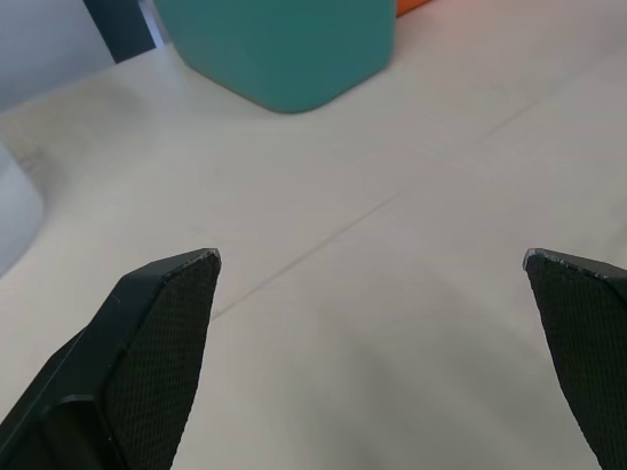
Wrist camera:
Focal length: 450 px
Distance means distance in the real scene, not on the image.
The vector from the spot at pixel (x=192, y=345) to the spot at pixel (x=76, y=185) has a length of 13 in.
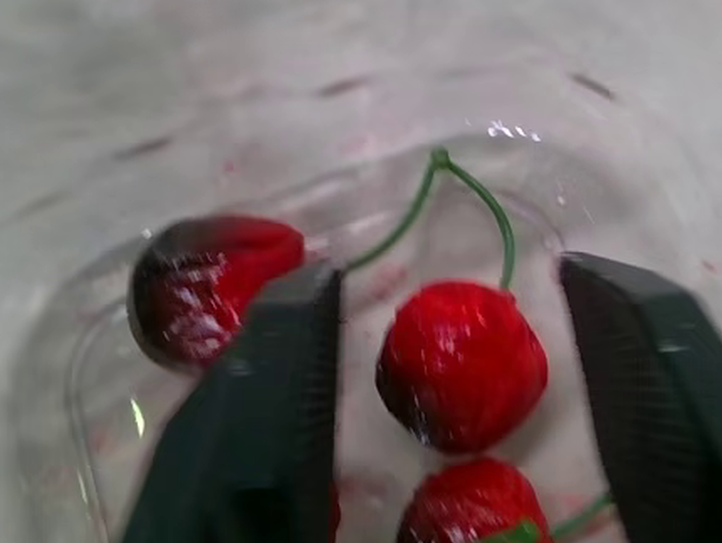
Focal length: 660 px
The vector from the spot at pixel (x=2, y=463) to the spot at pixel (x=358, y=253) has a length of 3 in.
